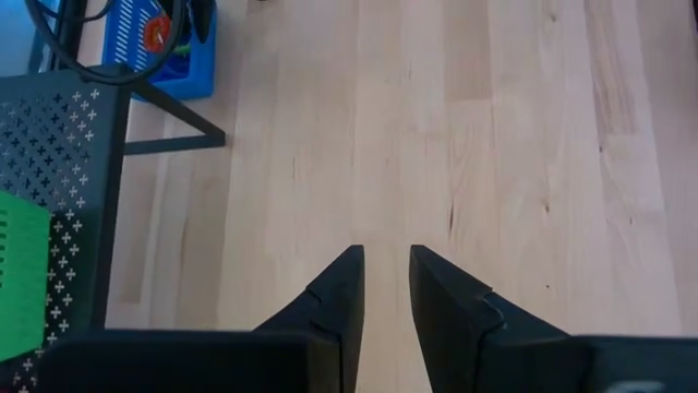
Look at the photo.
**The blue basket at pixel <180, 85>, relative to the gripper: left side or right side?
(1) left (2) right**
(1) left

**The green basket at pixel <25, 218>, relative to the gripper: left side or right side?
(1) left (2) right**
(1) left

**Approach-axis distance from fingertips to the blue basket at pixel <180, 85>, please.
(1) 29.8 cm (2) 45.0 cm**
(1) 29.8 cm

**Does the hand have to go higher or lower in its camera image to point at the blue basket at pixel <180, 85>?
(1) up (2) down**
(1) up

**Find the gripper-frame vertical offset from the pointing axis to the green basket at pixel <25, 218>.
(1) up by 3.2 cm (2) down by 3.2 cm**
(2) down by 3.2 cm

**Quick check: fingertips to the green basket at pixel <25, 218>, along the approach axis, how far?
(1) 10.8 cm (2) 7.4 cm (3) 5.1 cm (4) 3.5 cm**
(1) 10.8 cm

